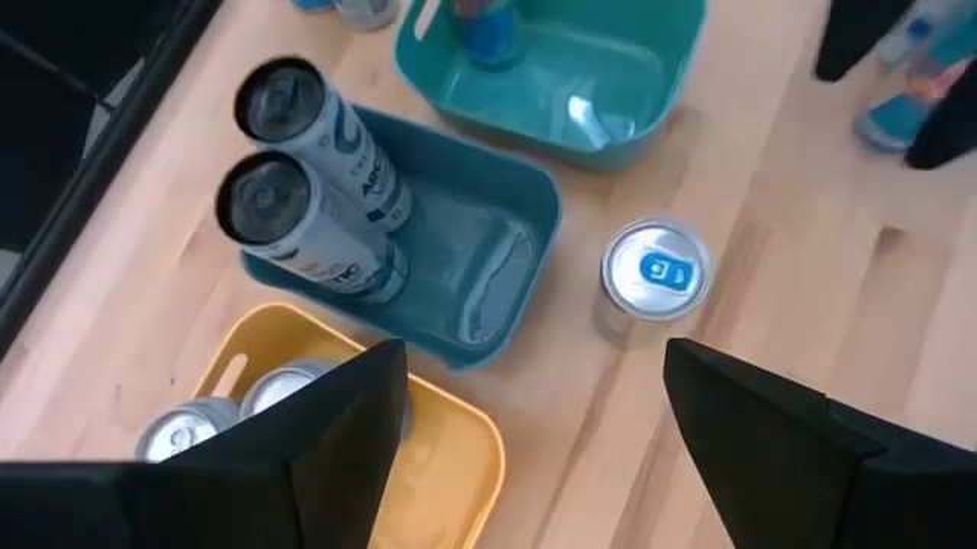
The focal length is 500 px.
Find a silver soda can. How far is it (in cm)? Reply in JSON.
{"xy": [205, 417], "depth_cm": 27.1}
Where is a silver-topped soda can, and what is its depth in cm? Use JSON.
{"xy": [296, 119], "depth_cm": 26.5}
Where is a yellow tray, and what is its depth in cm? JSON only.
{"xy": [449, 462], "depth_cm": 36.2}
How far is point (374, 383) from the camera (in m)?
0.09
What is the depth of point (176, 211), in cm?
45.0
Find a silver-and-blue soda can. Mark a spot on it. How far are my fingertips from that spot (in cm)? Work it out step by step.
Where the fingertips would meet: at (538, 365), depth ~ 11.0 cm
Silver-and-blue soda can: at (483, 23), depth ~ 37.9 cm
Forward = object depth - fingertip depth = 37.9 - 11.0 = 26.9 cm
Right of the fingertips ~ -1.8 cm
Down from the fingertips ~ -21.6 cm
Distance = sqrt(forward**2 + right**2 + down**2) = sqrt(26.9**2 + (-1.8)**2 + (-21.6)**2) = 34.5 cm
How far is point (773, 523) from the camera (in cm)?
7.3
